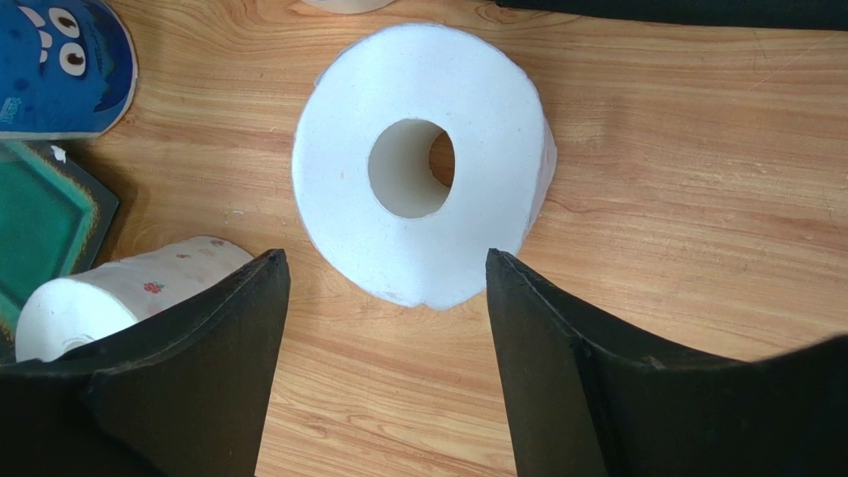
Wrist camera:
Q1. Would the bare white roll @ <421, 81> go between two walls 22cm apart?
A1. yes

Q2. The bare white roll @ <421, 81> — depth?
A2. 18.9cm

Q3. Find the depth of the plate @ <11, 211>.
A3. 42.1cm

